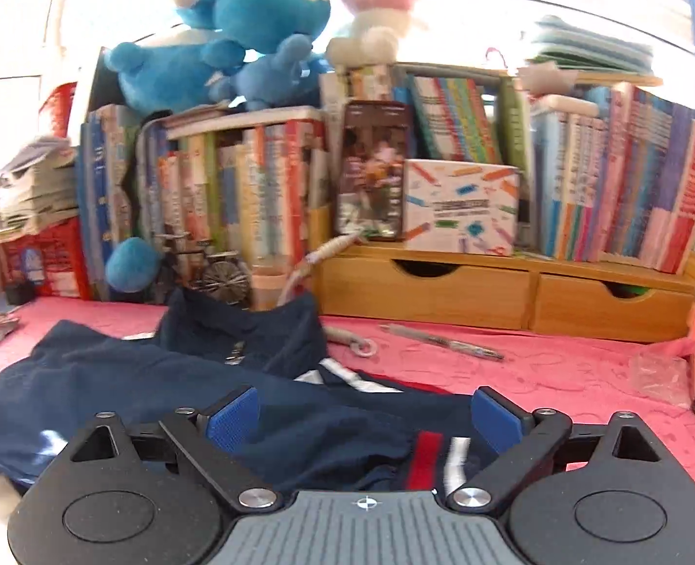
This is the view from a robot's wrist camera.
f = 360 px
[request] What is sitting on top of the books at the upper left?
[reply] Blue plush toys are sitting on top of the books.
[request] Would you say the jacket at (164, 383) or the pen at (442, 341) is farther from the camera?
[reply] the pen
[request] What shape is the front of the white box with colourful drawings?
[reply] Rectangular
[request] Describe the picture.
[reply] A robot gripper faces a desk with a pink cover, where a dark blue garment lies in front of a wooden shelf unit filled with books and topped with plush toys.
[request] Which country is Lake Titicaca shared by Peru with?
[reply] Peru shares Lake Titicaca with Bolivia.
